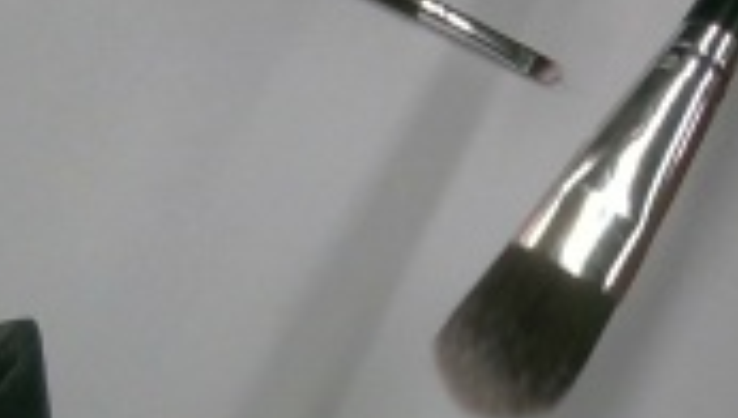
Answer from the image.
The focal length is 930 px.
Along the camera's viewing axis, the spot at (245, 155) is 8 inches out.
The camera depth at the spot at (620, 223) is 5 inches.
From the lens, the spot at (684, 78) is about 6 inches away.
